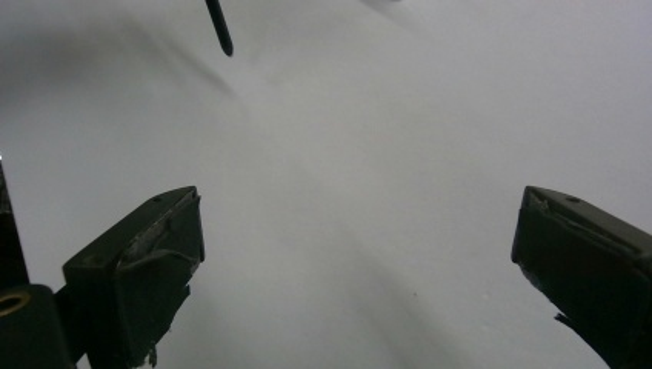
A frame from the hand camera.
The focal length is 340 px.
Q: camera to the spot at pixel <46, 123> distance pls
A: Approximately 0.232 m.
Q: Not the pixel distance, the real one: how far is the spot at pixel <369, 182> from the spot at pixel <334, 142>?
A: About 0.036 m.
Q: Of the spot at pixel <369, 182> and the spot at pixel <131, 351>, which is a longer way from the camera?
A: The spot at pixel <369, 182>.
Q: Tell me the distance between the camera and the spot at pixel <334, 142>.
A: It's 0.209 m away.
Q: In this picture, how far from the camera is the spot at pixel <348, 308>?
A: That's 0.160 m.
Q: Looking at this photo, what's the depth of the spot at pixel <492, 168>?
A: I'd estimate 0.192 m.
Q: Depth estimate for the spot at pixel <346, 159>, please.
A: Depth: 0.202 m.
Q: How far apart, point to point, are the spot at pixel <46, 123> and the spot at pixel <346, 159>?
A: Somewhere around 0.212 m.
